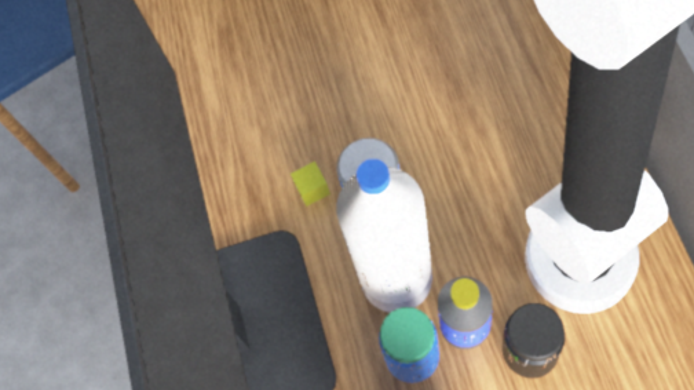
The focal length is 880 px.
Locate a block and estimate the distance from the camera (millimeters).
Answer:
(310, 183), 1117 millimeters

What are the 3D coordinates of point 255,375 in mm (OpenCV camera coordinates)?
(-107, 212, 1056)

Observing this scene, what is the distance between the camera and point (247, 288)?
110.0cm

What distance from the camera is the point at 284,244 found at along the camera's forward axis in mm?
1117

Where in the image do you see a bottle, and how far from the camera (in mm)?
(464, 312), 950 mm

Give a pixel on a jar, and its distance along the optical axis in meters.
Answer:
[409, 345], 0.948 meters

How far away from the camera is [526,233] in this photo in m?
1.09

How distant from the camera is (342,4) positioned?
1263mm

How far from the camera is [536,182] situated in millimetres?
1118

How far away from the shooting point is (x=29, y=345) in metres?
2.04

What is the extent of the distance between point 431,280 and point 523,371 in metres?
0.16

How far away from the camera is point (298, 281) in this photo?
3.593 feet

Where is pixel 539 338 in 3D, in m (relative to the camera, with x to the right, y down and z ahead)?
(0.206, 0.153, 0.947)

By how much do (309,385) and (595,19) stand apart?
0.62 metres

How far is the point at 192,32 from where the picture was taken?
1275 mm
